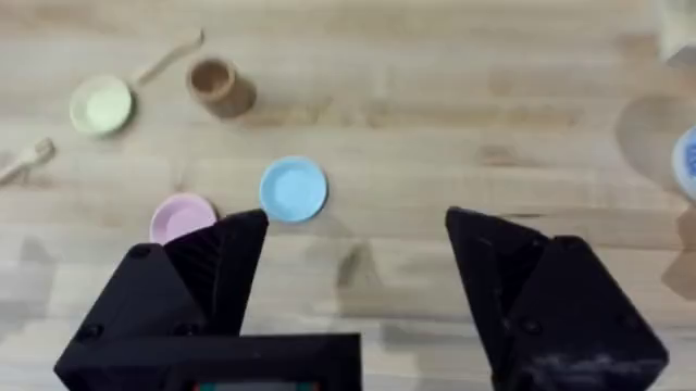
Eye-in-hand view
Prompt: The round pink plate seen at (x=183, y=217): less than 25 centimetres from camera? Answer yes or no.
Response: no

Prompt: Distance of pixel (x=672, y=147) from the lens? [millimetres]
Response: 458 millimetres

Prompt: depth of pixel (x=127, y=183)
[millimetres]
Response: 489 millimetres

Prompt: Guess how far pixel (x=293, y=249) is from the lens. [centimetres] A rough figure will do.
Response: 46 centimetres

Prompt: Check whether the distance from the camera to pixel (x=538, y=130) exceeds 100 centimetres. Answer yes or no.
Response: no

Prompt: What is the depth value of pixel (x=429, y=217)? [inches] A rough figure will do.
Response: 18 inches

